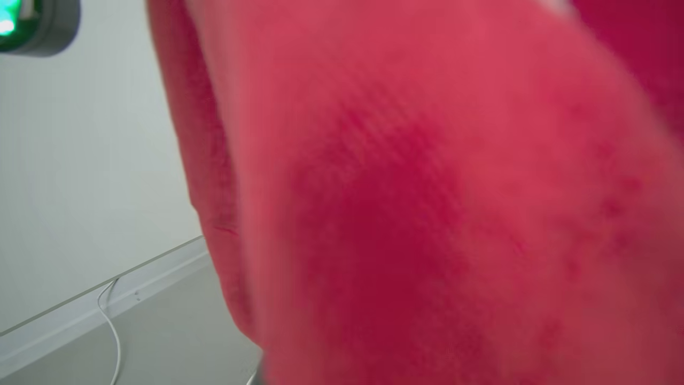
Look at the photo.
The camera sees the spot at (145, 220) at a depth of 0.47 m.
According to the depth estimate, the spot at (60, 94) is 0.36 m from the camera.
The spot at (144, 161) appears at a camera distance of 0.45 m.
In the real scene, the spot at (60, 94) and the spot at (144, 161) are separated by 0.14 m, point to point.
